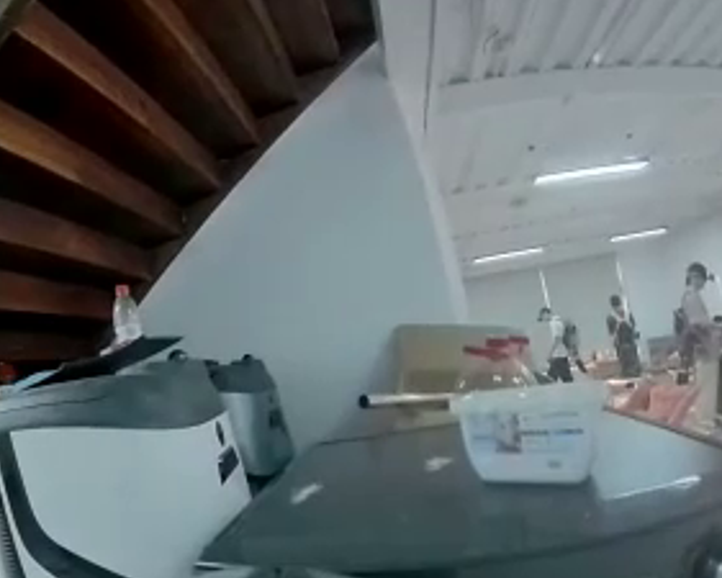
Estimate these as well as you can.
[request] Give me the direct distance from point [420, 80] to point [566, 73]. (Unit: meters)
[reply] 1.18 m
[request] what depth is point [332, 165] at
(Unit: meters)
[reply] 1.80 m
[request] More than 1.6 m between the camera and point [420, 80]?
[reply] yes
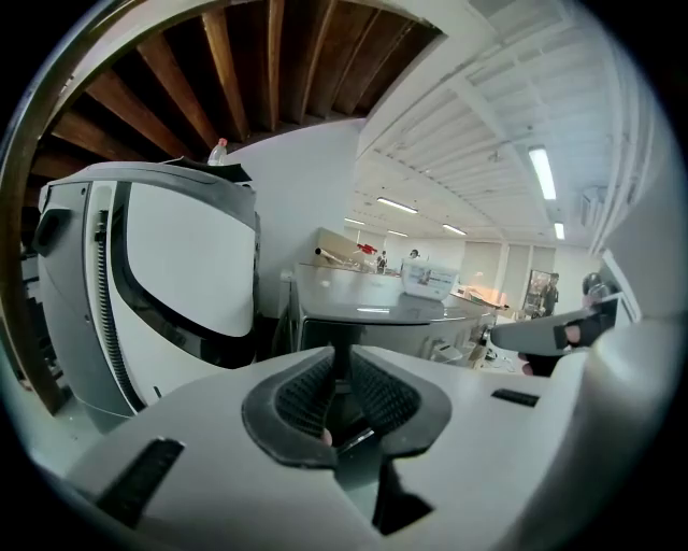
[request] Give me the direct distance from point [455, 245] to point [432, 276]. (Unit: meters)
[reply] 5.65 m
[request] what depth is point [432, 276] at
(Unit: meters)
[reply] 0.41 m
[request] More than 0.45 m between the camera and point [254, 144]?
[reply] yes
